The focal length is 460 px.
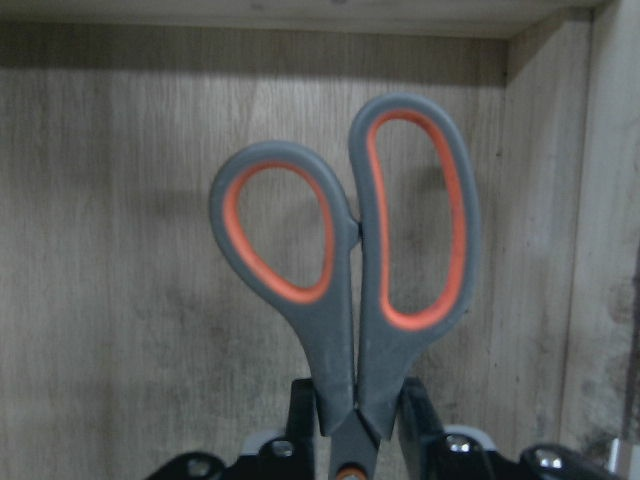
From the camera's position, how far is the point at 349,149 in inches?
5.57

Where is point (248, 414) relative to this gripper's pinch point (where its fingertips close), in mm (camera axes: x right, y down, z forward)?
(-42, 13, 31)

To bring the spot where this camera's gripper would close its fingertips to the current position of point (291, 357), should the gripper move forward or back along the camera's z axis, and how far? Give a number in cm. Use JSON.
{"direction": "forward", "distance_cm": 2.9}

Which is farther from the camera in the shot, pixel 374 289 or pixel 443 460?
pixel 374 289

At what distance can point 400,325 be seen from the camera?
0.469 feet

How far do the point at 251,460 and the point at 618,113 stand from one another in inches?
5.80

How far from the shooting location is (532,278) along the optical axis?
174 millimetres

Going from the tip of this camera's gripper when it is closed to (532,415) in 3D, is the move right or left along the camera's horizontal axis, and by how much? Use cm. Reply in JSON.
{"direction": "right", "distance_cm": 6.8}

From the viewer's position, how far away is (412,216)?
0.19 metres

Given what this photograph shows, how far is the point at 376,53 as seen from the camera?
0.17m

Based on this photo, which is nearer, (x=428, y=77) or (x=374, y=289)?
(x=374, y=289)

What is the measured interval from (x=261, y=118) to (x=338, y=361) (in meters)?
0.09

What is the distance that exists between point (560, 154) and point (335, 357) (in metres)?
0.10

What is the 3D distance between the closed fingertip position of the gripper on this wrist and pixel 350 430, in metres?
0.01

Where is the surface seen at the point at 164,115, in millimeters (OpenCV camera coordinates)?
(-58, -47, 172)

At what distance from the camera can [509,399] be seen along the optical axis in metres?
0.19

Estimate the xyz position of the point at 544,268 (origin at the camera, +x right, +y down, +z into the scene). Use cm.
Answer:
(8.1, 1.0, 16.9)

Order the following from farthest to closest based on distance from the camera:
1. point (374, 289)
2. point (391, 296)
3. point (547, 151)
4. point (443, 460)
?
1. point (391, 296)
2. point (547, 151)
3. point (374, 289)
4. point (443, 460)

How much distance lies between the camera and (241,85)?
17.3cm

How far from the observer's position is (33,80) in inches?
6.60

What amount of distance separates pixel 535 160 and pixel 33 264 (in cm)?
19.2

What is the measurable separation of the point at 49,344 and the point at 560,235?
196 mm

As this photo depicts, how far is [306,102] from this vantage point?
17.6 centimetres

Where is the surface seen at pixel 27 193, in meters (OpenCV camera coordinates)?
(-0.110, -0.018, 0.173)

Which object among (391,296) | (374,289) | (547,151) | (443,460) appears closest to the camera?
(443,460)

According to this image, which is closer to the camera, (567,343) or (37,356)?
(567,343)

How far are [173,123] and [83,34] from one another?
0.142 feet
